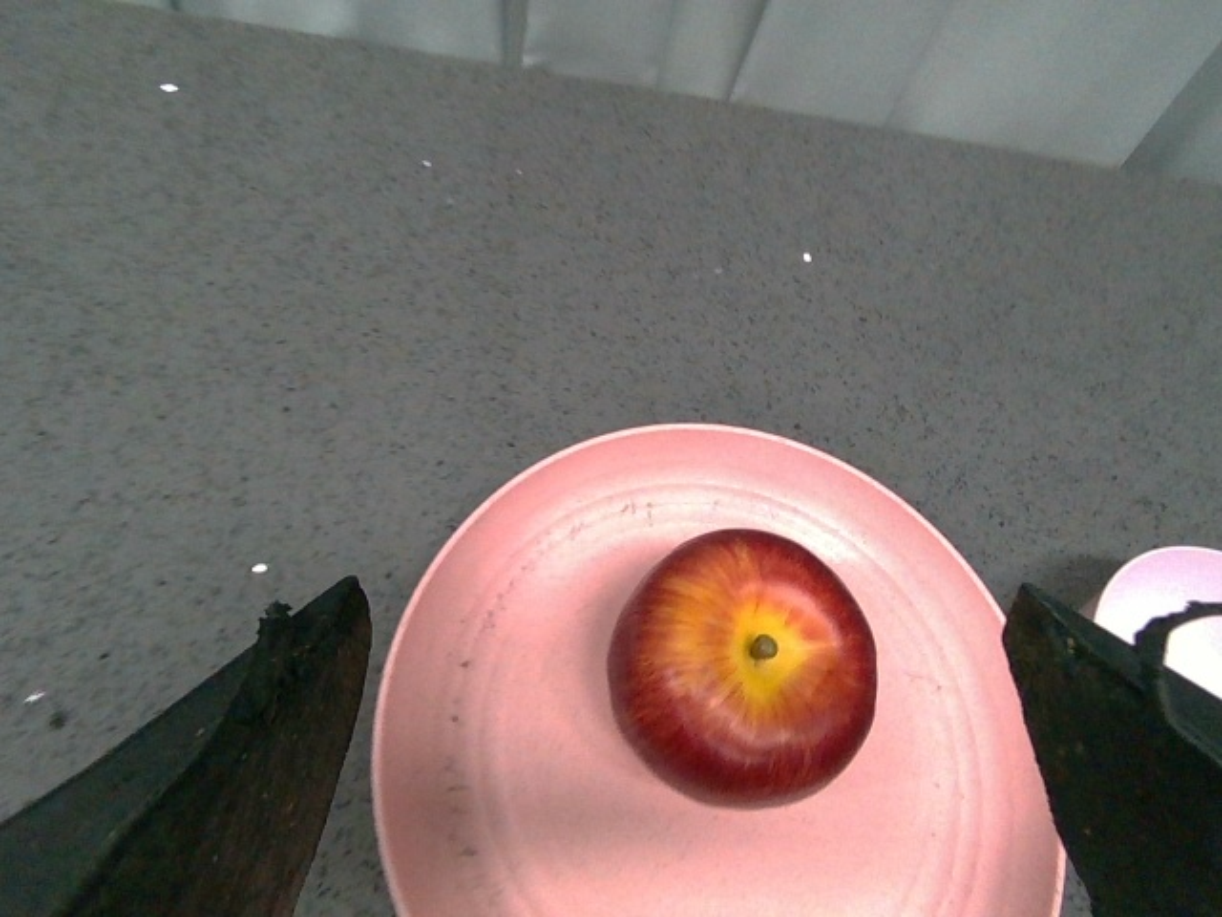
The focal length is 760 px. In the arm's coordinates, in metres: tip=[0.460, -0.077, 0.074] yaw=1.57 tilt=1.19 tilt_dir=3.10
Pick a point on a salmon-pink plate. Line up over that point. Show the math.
Salmon-pink plate: pixel (516, 803)
Going straight down, the gripper lands at: (572, 864)
Error right in the picture ≈ -0.019 m
Error up in the picture ≈ 0.017 m
Picture right, in the arm's axes = (cos(yaw), sin(yaw)) = (cos(1.57), sin(1.57)) = (0.001, 1.000)
Picture up, in the arm's axes = (-sin(yaw), cos(yaw)) = (-1.000, 0.001)
Move = error right · picture right + error up · picture up = -0.019 · (0.001, 1.000) + 0.017 · (-1.000, 0.001) = (-0.017, -0.019) m
Goal = tip + move = (0.460, -0.077) + (-0.017, -0.019) = (0.443, -0.096) m
Length of the move = √((-0.017)² + (-0.019)²) = 0.025 m
Lined up to begin with (within 0.02 m)? 0.025 ≥ 0.02, so no
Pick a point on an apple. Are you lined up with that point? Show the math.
Apple: pixel (739, 660)
Going straight down, the gripper lands at: (572, 864)
Error right in the picture ≈ 0.038 m
Error up in the picture ≈ 0.039 m
Picture right, in the arm's axes = (cos(yaw), sin(yaw)) = (cos(1.57), sin(1.57)) = (0.001, 1.000)
Picture up, in the arm's axes = (-sin(yaw), cos(yaw)) = (-1.000, 0.001)
Move = error right · picture right + error up · picture up = 0.038 · (0.001, 1.000) + 0.039 · (-1.000, 0.001) = (-0.039, 0.038) m
Goal = tip + move = (0.460, -0.077) + (-0.039, 0.038) = (0.421, -0.039) m
Length of the move = √((-0.039)² + 0.038²) = 0.054 m
Lined up (within 0.02 m)? 0.054 ≥ 0.02, so no
